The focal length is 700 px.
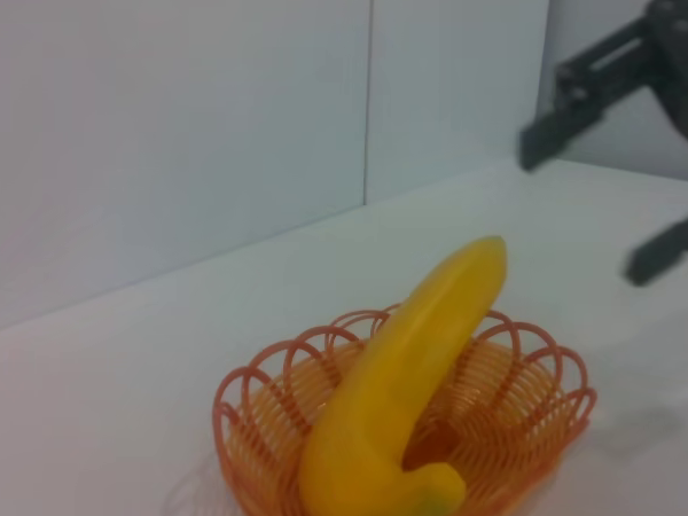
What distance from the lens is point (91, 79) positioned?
0.421m

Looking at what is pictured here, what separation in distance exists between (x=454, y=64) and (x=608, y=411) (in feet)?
1.545

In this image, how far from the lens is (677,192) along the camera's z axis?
2.497ft

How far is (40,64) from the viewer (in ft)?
1.295

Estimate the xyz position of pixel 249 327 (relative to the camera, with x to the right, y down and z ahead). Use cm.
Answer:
(-5.9, 4.4, 43.6)

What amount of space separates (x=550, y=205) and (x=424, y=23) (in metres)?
0.217

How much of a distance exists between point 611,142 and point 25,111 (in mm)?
702

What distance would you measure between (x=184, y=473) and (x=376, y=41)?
0.441 m

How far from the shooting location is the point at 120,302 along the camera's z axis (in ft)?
1.523

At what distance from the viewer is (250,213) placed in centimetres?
56.1

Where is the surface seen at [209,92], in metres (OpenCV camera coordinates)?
(-0.095, -0.117, 0.494)

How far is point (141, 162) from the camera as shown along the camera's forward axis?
1.526ft

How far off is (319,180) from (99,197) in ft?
0.717

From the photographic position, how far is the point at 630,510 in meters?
0.291

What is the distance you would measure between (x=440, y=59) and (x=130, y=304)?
0.418 metres

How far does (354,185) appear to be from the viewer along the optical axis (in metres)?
0.660

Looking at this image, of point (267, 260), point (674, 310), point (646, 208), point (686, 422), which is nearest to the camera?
point (686, 422)

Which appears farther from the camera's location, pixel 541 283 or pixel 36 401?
pixel 541 283

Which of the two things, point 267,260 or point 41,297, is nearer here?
point 41,297

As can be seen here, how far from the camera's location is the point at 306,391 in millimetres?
315

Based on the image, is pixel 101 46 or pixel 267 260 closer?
pixel 101 46

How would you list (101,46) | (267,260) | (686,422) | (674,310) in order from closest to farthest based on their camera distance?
(686,422)
(101,46)
(674,310)
(267,260)

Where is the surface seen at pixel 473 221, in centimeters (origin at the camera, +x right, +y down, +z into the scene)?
(11.9, -3.3, 64.8)
